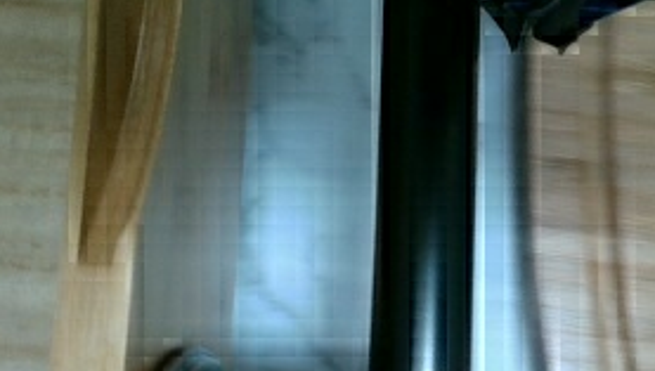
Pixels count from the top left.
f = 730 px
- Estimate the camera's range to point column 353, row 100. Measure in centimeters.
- 22.9 centimeters
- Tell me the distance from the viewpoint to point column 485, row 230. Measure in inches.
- 8.7 inches
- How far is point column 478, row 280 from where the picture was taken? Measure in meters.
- 0.220 meters
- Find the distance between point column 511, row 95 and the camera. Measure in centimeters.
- 22.4 centimeters
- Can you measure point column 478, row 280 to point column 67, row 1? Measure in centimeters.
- 15.2 centimeters
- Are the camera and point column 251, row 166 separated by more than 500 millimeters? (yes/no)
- no
